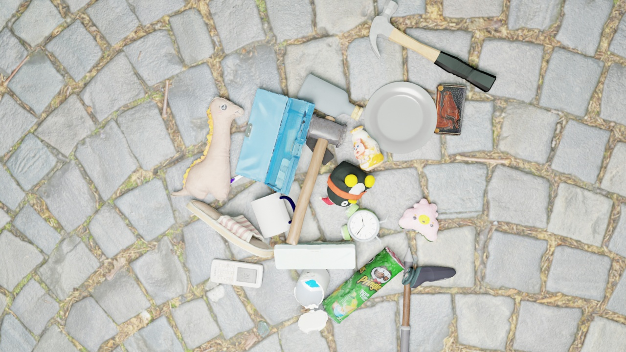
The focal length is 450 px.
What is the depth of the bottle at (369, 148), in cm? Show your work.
Edges: (355, 127), (374, 167)
Real size ≈ 11.1 cm
Size in pixels = √((374 − 355)² + (167 − 127)²) = 44 px
Depth = focal length × real size ÷ size in pixels = 450 × 11.1 ÷ 44 = 113.5 cm
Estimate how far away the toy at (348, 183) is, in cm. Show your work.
Edges: (354, 164), (329, 205)
Real size ≈ 11.6 cm
Size in pixels = √((354 − 329)² + (205 − 164)²) = 48 px
Depth = focal length × real size ÷ size in pixels = 450 × 11.6 ÷ 48 = 108.8 cm
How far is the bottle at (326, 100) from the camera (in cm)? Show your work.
Edges: (301, 85), (361, 115)
Real size ≈ 16.6 cm
Size in pixels = √((361 − 301)² + (115 − 85)²) = 67 px
Depth = focal length × real size ÷ size in pixels = 450 × 16.6 ÷ 67 = 111.5 cm
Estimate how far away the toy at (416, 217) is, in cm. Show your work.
Edges: (399, 220), (437, 237)
Real size ≈ 10.4 cm
Size in pixels = √((437 − 399)² + (237 − 220)²) = 42 px
Depth = focal length × real size ÷ size in pixels = 450 × 10.4 ÷ 42 = 111.4 cm
